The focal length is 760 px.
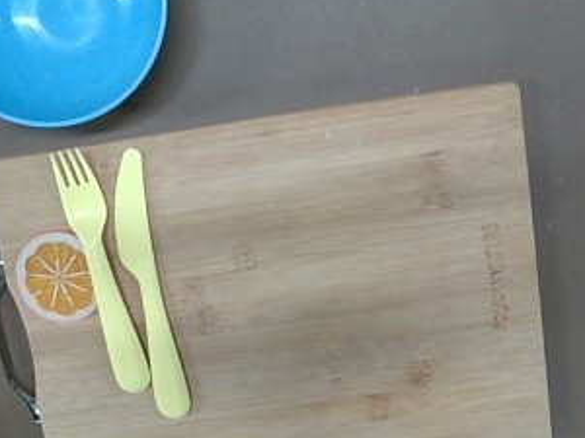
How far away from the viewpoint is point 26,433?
1.671 ft

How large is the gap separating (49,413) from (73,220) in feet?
0.431

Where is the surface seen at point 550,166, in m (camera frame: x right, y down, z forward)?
(0.162, -0.033, 0.470)

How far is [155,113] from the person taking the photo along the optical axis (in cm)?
46.8

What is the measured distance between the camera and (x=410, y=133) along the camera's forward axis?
45.4 centimetres

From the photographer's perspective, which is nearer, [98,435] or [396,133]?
[396,133]

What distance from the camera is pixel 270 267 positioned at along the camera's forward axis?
471 millimetres

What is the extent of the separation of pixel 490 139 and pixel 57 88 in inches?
10.15

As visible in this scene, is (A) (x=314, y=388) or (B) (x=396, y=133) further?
(A) (x=314, y=388)

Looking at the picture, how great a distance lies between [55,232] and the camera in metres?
0.466

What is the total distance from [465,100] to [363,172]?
2.91 inches

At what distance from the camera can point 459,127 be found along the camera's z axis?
45.3 cm

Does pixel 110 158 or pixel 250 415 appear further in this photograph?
pixel 250 415

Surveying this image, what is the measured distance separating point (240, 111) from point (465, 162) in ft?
0.460

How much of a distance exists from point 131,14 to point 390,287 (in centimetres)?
22.6

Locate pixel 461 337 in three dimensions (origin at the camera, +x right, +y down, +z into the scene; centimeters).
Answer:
(10.7, 7.5, 47.8)

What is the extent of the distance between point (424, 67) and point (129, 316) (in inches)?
9.40

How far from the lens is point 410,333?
47.8 cm

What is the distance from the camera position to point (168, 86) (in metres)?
0.465

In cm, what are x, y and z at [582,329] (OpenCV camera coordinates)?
(18.9, 7.2, 49.0)

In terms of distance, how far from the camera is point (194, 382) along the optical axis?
48.7cm
